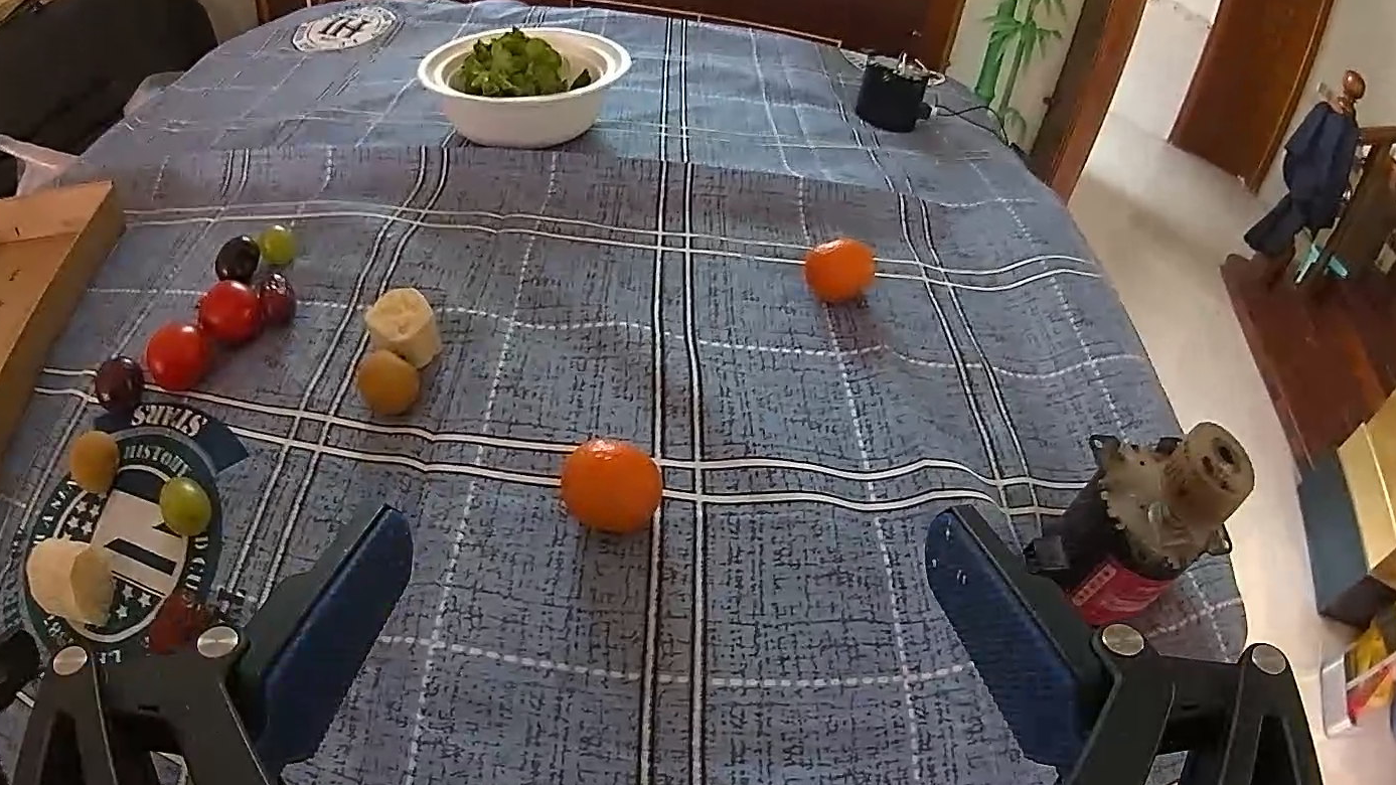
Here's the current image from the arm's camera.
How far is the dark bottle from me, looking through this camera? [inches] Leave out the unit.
6.5

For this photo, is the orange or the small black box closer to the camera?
orange

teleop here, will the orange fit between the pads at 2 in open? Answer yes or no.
yes

